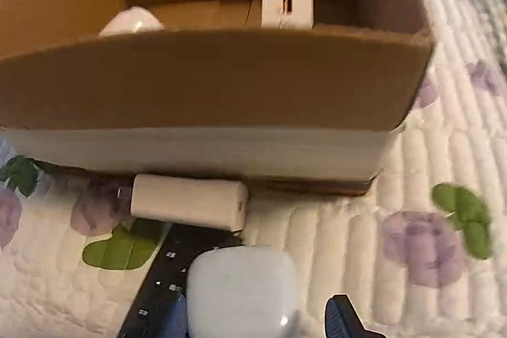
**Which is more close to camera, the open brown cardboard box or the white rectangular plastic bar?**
For the open brown cardboard box versus the white rectangular plastic bar, closer to the camera is the open brown cardboard box.

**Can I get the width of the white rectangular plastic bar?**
The white rectangular plastic bar measures 2.1 centimetres across.

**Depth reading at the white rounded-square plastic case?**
The photo places the white rounded-square plastic case at a depth of 12.2 centimetres.

